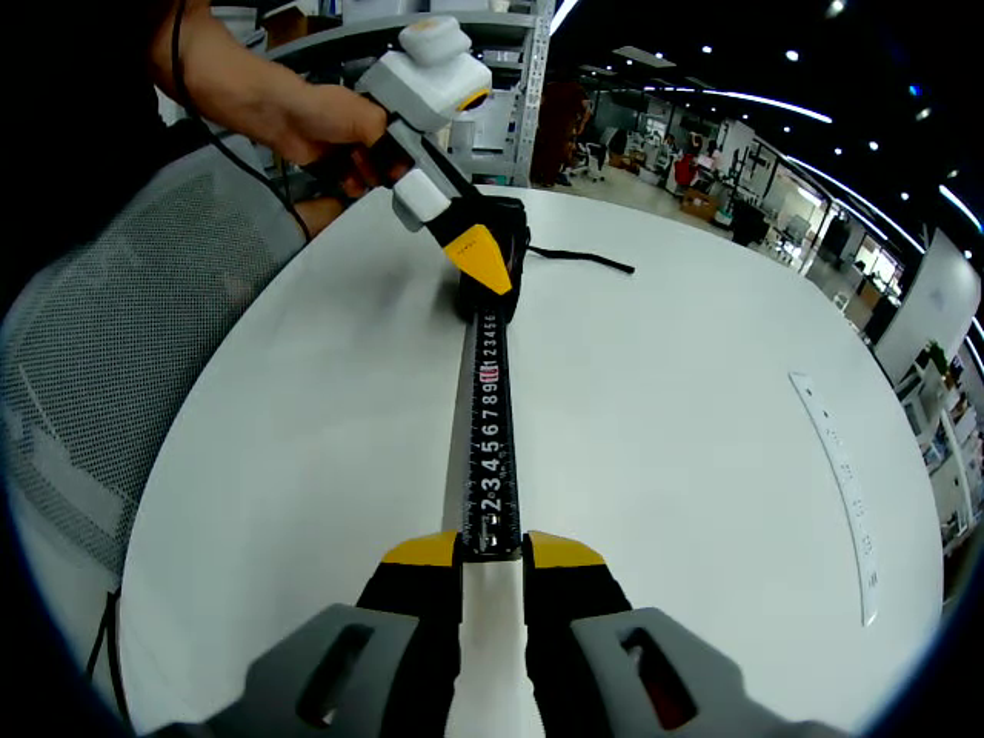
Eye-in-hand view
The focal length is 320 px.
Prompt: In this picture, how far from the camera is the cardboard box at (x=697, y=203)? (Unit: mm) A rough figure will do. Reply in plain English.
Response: From the viewpoint of this photo, the cardboard box at (x=697, y=203) is 3299 millimeters away.

